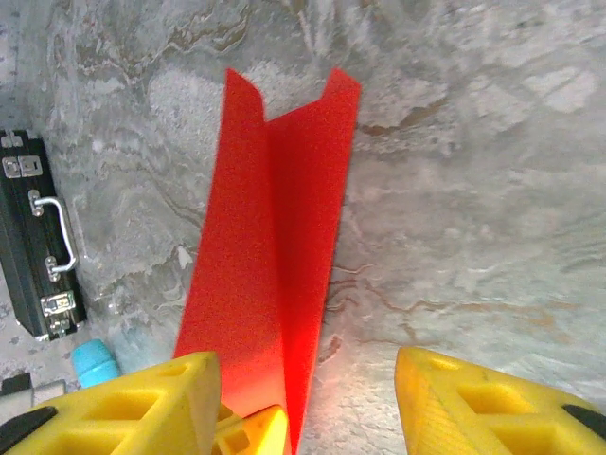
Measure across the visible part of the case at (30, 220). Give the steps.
Physical size ≈ 29.4 cm
Edge pixels: (13, 130), (53, 339)
Apparent size = √((53 − 13)² + (339 − 130)²) = 213 px
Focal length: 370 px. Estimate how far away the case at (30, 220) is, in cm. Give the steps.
Distance = focal length × physical size / apparent size = 370 × 29.4 / 213 = 51.1 cm
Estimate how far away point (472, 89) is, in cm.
11.9
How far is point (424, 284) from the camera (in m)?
0.15
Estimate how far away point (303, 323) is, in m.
0.19
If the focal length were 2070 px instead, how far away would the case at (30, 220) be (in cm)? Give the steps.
Distance = focal length × physical size / apparent size = 2070 × 29.4 / 213 = 285.7 cm
